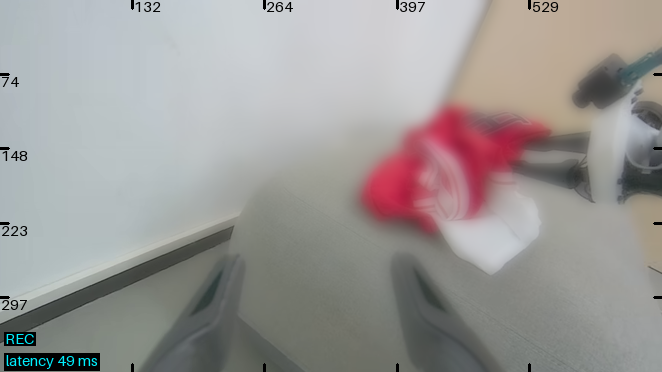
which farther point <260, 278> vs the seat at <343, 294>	Point <260, 278>.
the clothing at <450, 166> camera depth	43.4 cm.
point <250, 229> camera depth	50.0 cm.
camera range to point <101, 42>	45.6 cm.
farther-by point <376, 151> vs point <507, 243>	16.1 cm.
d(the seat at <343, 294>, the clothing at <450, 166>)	19.3 cm.
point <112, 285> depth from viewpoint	61.9 cm.
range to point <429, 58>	135.4 cm.
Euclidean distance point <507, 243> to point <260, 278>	31.5 cm.
